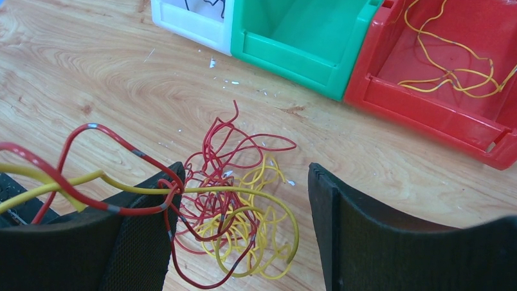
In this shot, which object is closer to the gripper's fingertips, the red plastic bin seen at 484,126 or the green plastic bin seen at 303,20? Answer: the red plastic bin
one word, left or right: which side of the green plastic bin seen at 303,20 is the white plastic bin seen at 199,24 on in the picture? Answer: left
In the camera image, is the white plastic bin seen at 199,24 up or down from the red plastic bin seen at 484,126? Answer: up
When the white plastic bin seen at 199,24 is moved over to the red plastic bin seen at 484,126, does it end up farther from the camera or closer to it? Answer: closer
